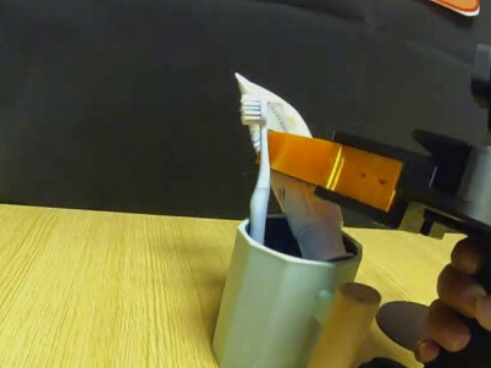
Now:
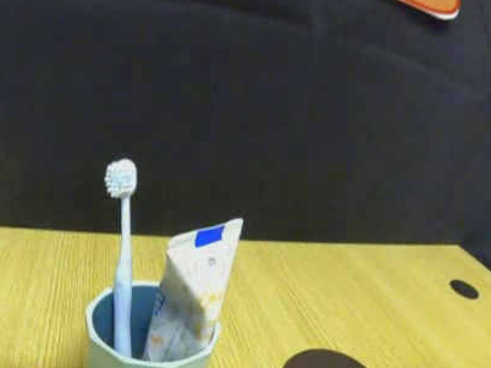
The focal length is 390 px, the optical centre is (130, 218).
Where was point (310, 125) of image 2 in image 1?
[369, 113]
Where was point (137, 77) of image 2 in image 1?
[221, 66]
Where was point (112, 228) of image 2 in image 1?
[196, 209]
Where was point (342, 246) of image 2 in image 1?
[401, 232]
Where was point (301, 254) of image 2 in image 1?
[367, 237]
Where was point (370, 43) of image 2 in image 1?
[412, 40]
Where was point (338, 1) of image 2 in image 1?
[384, 2]
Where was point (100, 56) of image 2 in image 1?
[189, 47]
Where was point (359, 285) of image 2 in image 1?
[423, 261]
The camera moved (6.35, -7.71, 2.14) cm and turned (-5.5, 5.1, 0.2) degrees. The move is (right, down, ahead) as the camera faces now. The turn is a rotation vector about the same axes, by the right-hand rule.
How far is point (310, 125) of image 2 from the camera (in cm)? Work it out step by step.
In image 1: (369, 113)
Lens distortion: too large to triangulate
Estimated depth: about 43.4 cm
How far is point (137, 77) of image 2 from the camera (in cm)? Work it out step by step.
In image 1: (221, 66)
Lens distortion: too large to triangulate
Estimated depth: about 39.6 cm
